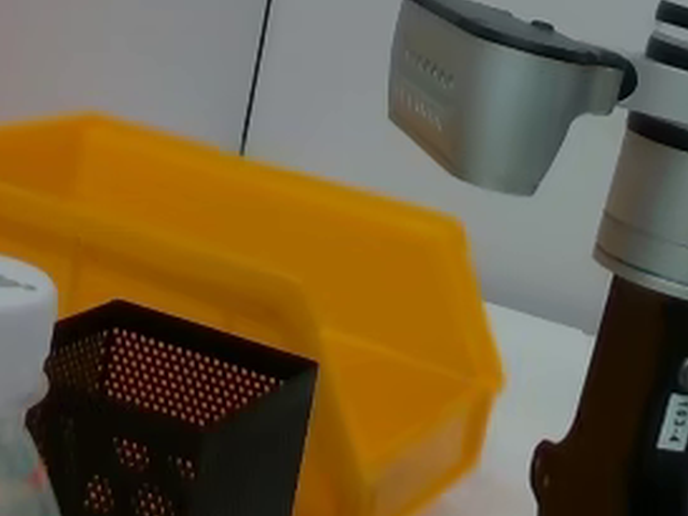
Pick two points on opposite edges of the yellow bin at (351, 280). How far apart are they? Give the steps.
Actual size ≈ 23.0 cm
Opposite edges: (32, 123), (460, 475)
Size in pixels = √((460 - 32)² + (475 - 123)²) = 554 px
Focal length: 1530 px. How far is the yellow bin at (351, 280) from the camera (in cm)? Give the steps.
Depth = focal length × actual size / size in pixels = 1530 × 23.0 / 554 = 63.5 cm
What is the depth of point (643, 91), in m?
0.45
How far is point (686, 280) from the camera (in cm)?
43.8
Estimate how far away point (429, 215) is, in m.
0.62
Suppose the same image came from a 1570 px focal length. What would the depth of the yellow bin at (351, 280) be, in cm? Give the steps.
Depth = focal length × actual size / size in pixels = 1570 × 23.0 / 554 = 65.2 cm
